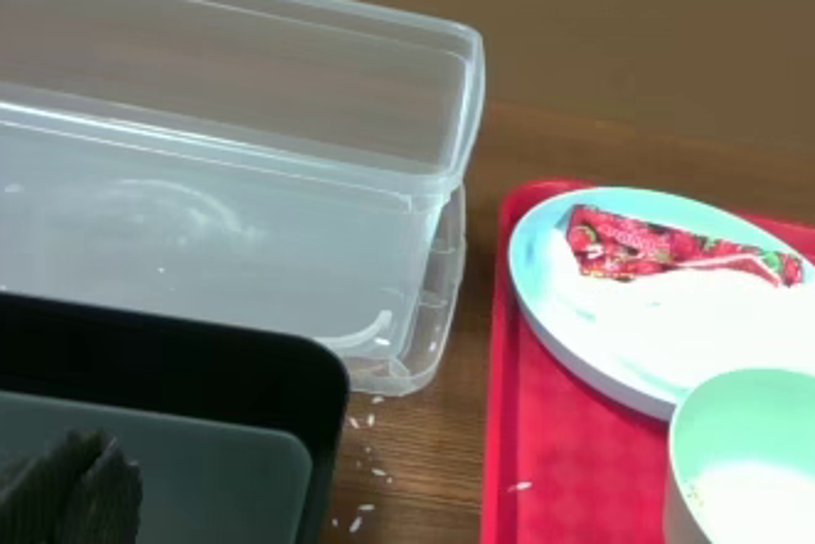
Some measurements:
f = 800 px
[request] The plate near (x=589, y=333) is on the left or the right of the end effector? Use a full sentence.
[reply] Measured against the claw, the plate near (x=589, y=333) lies right.
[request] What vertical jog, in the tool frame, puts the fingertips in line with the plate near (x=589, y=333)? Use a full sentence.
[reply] The up/down offset of the plate near (x=589, y=333) from the tool axis, in the tool frame, is 159 millimetres down.
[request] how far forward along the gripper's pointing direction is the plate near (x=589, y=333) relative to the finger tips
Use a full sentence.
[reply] Counting only the direction the gripper points, the plate near (x=589, y=333) is ahead of the jaw tips by 242 millimetres.
